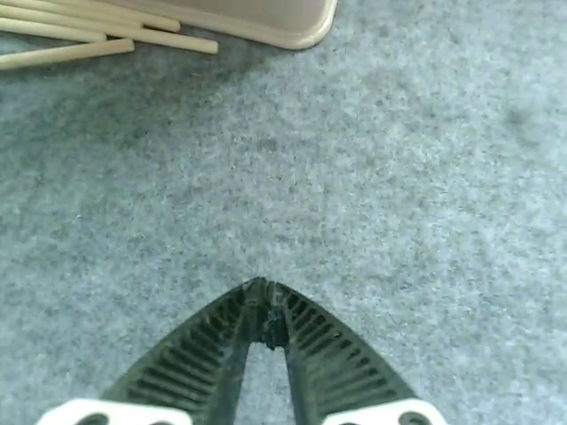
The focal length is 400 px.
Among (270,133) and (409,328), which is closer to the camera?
(409,328)

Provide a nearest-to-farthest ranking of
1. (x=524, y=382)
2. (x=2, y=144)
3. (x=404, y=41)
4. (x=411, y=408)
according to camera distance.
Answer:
(x=411, y=408)
(x=524, y=382)
(x=2, y=144)
(x=404, y=41)

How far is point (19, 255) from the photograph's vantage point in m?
0.152

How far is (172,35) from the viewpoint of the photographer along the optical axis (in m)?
0.182

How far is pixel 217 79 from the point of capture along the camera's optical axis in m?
0.180

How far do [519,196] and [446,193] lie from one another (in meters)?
0.031

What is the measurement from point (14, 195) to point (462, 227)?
180 mm

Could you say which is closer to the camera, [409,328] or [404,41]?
[409,328]

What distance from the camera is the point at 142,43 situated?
184mm

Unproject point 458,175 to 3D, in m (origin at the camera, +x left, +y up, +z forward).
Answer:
(-0.070, 0.016, 0.170)

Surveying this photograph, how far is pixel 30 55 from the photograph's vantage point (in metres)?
0.175

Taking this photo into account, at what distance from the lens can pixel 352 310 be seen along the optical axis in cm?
15.1

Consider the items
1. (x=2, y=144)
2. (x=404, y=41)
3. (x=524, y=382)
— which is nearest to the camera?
(x=524, y=382)

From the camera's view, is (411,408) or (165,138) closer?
(411,408)

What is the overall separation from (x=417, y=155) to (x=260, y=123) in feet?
0.227

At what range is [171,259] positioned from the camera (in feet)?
0.505

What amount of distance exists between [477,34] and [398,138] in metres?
0.072

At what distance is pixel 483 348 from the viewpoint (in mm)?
148

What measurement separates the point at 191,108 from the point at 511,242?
14.4 centimetres

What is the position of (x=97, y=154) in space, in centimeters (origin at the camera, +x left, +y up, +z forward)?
(8.1, 2.4, 16.6)

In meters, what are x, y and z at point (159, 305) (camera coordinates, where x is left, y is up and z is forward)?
(0.050, -0.034, 0.149)

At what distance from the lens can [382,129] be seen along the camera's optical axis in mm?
175

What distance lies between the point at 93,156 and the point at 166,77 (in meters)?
0.047
